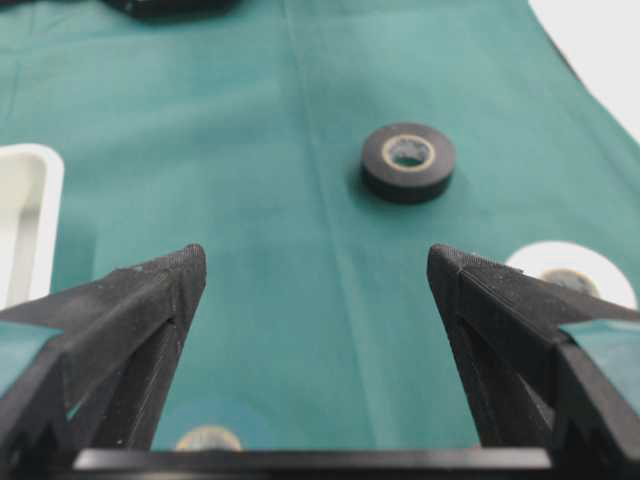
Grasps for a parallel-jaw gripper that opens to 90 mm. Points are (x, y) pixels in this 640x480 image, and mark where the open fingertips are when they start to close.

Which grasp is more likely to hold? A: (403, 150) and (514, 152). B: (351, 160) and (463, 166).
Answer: B

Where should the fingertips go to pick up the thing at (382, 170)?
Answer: [[346, 159], [468, 172]]

